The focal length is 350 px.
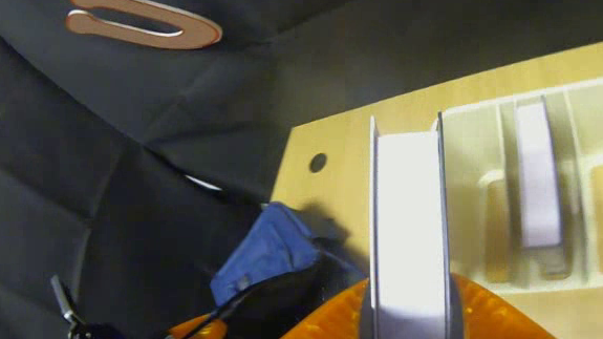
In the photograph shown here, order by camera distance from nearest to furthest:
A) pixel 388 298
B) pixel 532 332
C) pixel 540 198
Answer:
pixel 532 332 → pixel 388 298 → pixel 540 198

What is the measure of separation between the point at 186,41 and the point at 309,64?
238 millimetres

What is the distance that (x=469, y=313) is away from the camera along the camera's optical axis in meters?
0.099

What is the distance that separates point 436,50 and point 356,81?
18.4 cm

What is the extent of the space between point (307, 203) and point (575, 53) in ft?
2.217

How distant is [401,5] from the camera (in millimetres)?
408

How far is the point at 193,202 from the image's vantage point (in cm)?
103.0

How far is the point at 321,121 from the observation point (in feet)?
2.824

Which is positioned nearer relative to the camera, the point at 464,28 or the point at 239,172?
the point at 464,28

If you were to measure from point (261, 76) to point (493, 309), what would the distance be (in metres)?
0.632

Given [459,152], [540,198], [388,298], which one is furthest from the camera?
[459,152]

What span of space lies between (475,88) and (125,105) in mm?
819

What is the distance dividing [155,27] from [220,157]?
0.540 meters

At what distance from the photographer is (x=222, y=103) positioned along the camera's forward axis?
763 millimetres

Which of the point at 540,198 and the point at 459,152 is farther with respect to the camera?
the point at 459,152

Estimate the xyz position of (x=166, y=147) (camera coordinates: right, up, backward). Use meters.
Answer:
(-0.399, 0.061, -0.926)

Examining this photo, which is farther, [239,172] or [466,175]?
[239,172]

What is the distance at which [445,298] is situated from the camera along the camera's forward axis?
111mm

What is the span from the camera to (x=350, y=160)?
73.0 cm

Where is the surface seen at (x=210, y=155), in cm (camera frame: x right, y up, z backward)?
(-27.1, 3.9, -96.7)

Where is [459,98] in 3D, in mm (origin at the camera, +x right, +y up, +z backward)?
(308, 159, -596)

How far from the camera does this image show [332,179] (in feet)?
2.436

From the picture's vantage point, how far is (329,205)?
0.714 m
